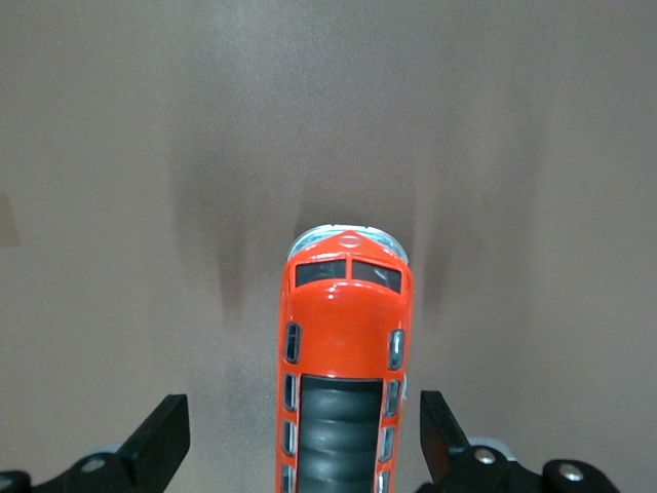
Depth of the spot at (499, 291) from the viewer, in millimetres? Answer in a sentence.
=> It's roughly 169 mm from the lens.
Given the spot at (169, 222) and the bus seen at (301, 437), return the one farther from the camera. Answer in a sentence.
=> It would be the spot at (169, 222).
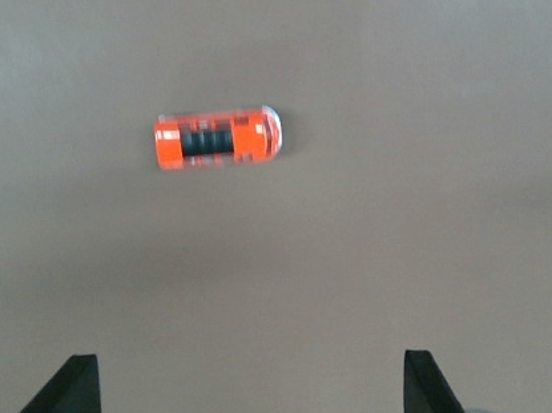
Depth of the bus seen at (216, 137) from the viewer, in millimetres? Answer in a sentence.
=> It's roughly 494 mm from the lens.
